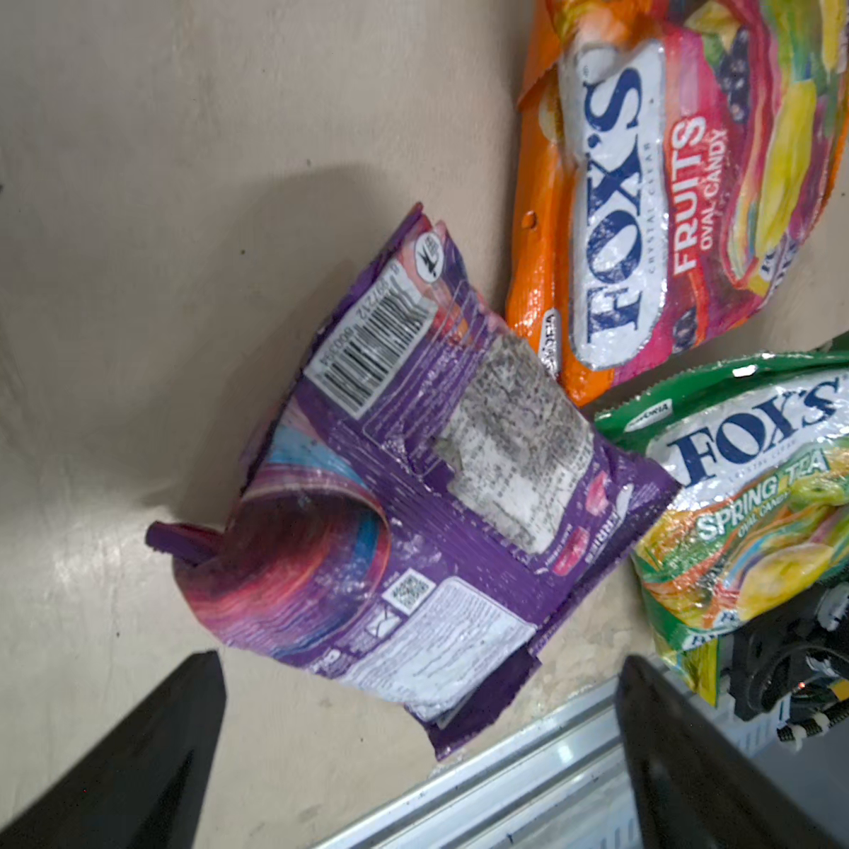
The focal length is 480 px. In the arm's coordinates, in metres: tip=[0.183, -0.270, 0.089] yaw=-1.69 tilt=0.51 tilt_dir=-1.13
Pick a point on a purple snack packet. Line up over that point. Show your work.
Purple snack packet: at (440, 508)
Spot straight below the gripper: (360, 582)
Gap right in the picture: about 0.023 m
Gap up in the picture: about 0.017 m
Picture right, in the arm's axes = (cos(yaw), sin(yaw)) = (cos(-1.69), sin(-1.69)) = (-0.119, -0.993)
Picture up, in the arm's axes = (-sin(yaw), cos(yaw)) = (0.993, -0.119)
Move = gap right * picture right + gap up * picture up = 0.023 * (-0.119, -0.993) + 0.017 * (0.993, -0.119) = (0.014, -0.025) m
Target = tip + move = (0.183, -0.270) + (0.014, -0.025) = (0.197, -0.295) m
Distance to move = sqrt(0.014^2 + (-0.025)^2) = 0.029 m
Lined up already (within 0.02 m)? 0.029 >= 0.02, so no
